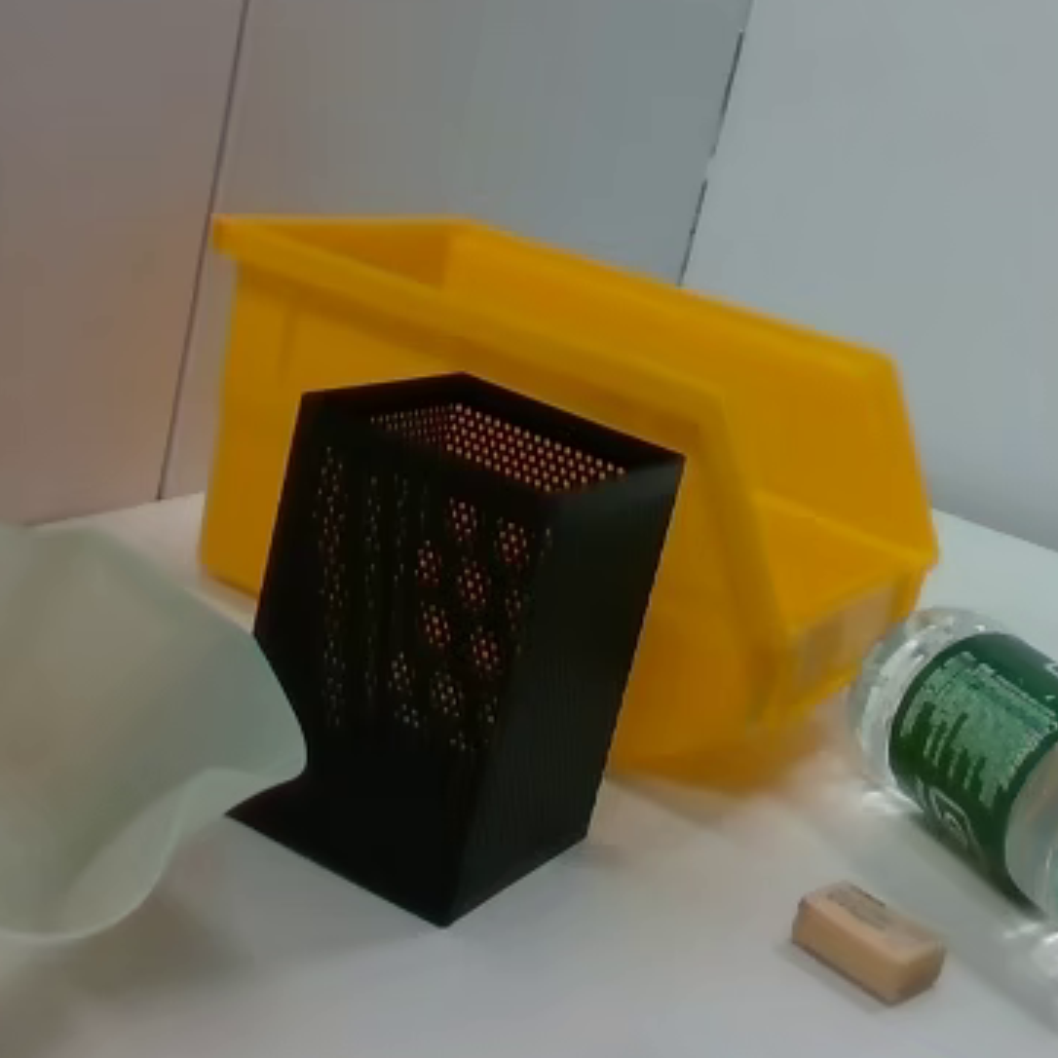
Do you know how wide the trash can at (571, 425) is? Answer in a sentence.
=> The trash can at (571, 425) is approximately 3.8 inches in width.
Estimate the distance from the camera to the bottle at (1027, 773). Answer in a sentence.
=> The bottle at (1027, 773) lies at roughly 18.9 inches from the camera.
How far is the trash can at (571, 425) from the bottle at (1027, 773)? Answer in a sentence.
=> Between the trash can at (571, 425) and the bottle at (1027, 773), the distance is 6.1 inches.
